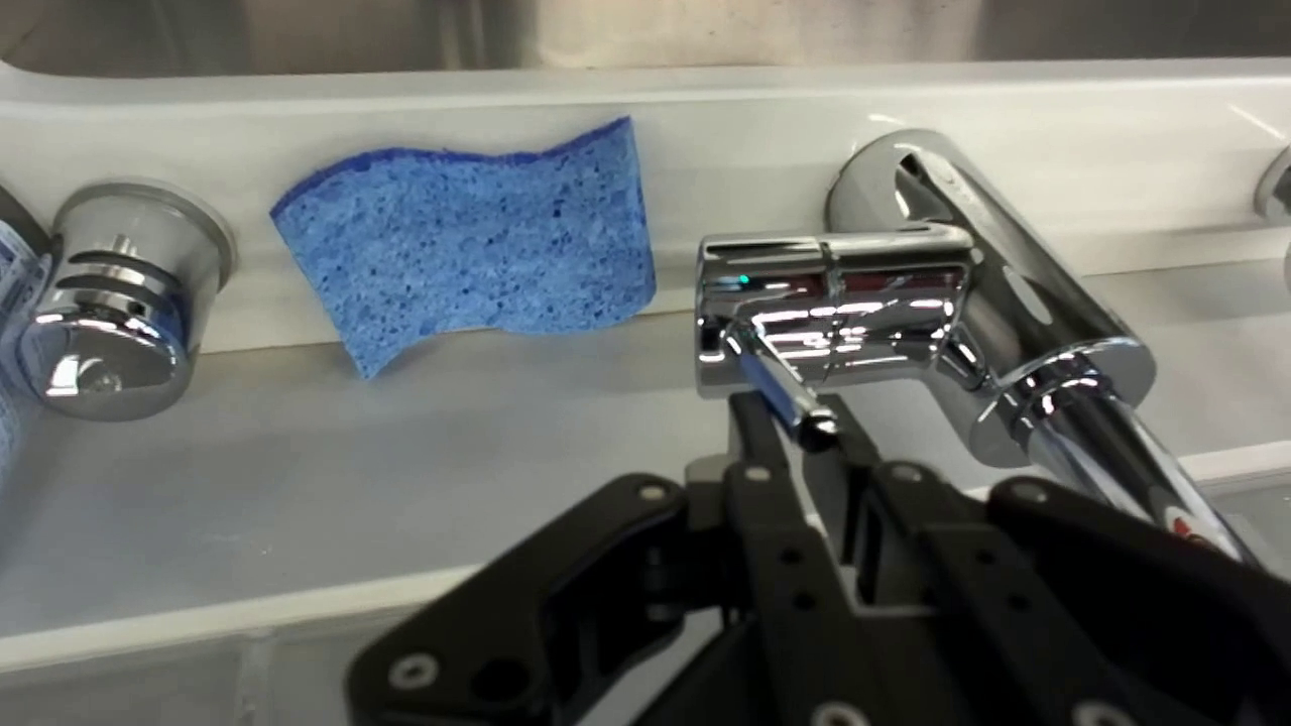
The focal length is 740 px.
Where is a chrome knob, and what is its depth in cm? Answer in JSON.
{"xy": [109, 341], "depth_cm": 18.5}
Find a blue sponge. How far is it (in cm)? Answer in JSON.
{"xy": [446, 240], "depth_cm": 22.8}
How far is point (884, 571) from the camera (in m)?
0.12
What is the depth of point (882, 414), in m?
0.27
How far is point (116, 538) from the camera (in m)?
0.21
